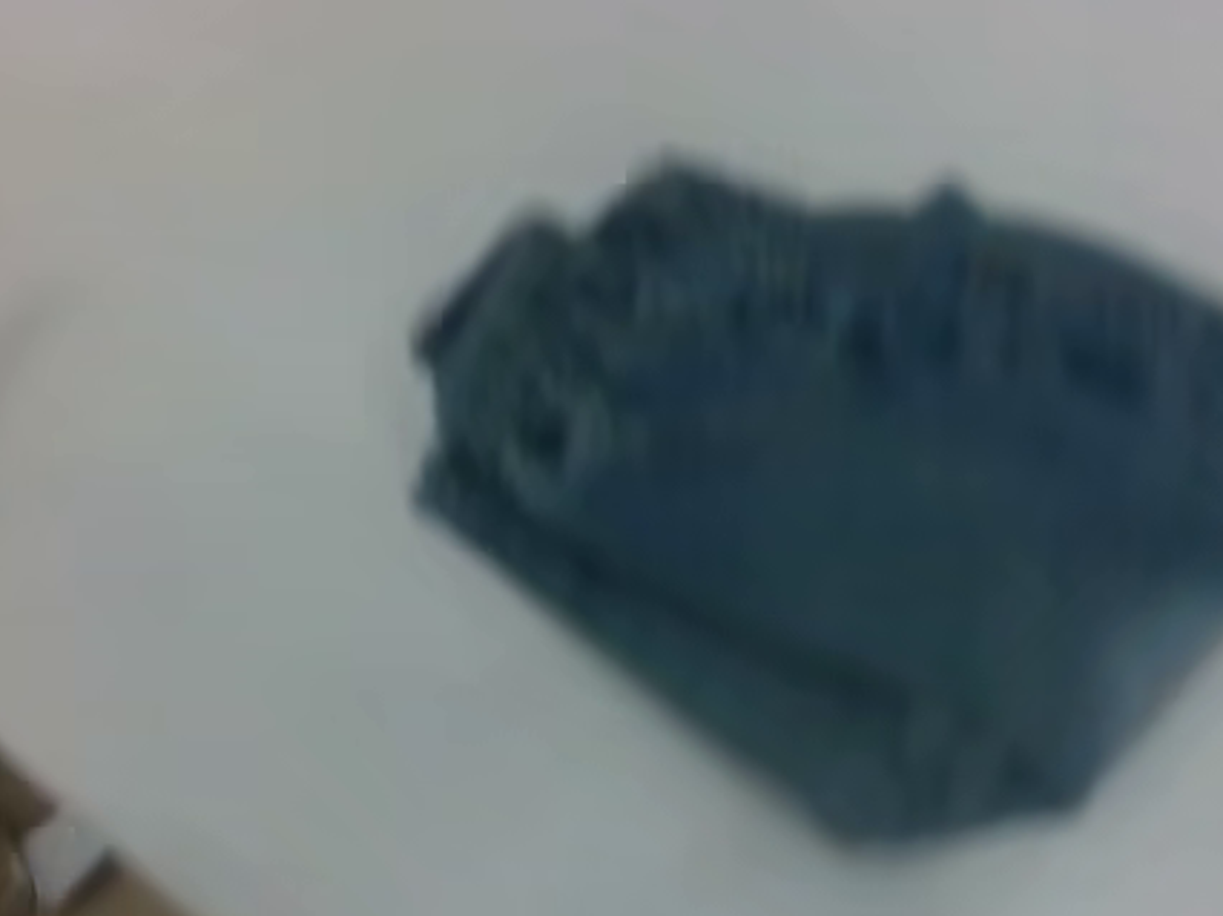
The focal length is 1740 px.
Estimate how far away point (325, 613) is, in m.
0.597
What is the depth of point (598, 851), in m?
0.557
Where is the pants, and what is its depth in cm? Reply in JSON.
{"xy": [885, 515], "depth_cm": 58.6}
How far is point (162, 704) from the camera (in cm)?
58.5
